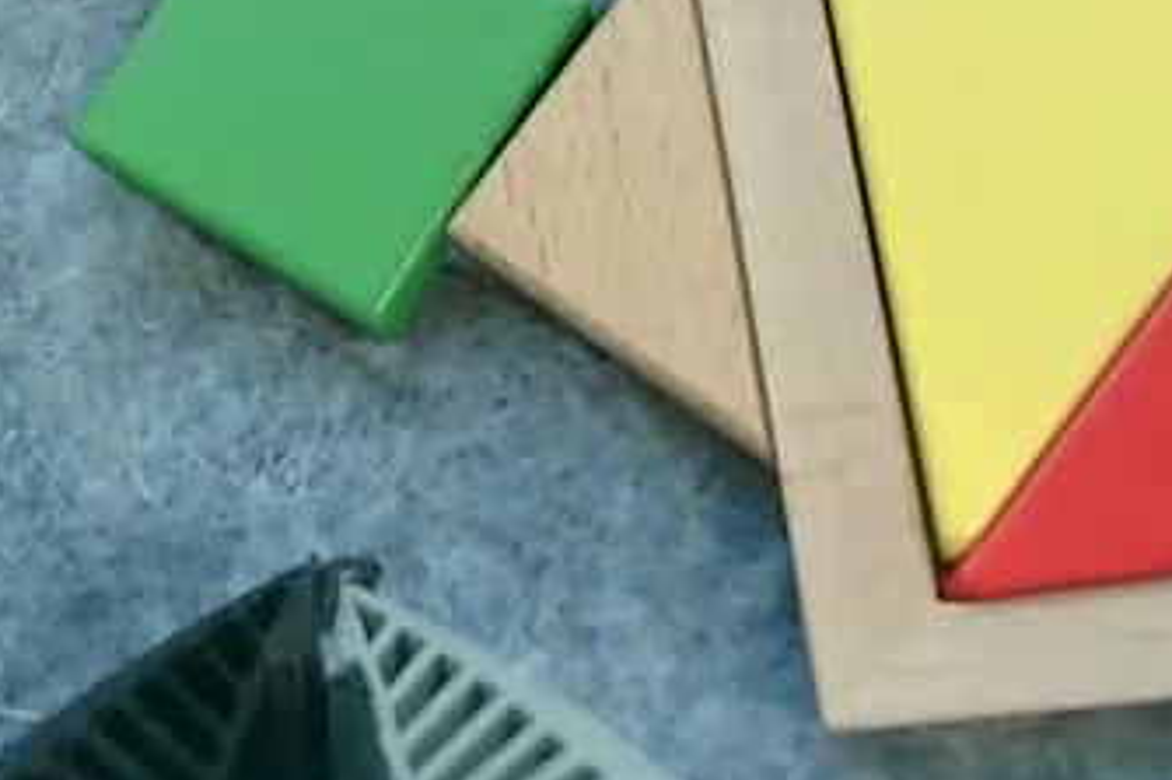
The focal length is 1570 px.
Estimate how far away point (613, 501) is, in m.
0.138
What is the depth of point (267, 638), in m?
0.120
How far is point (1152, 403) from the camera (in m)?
0.118
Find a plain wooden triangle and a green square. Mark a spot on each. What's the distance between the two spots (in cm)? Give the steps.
Plain wooden triangle: pixel (627, 201), depth ~ 13.3 cm
Green square: pixel (334, 78), depth ~ 14.0 cm
Difference in the image plane ~ 2.8 cm
Depth difference = 14.0 - 13.3 = 0.7 cm
Total distance = sqrt(difference in the image plane**2 + depth difference**2) = sqrt(2.8**2 + 0.7**2) = 2.9 cm
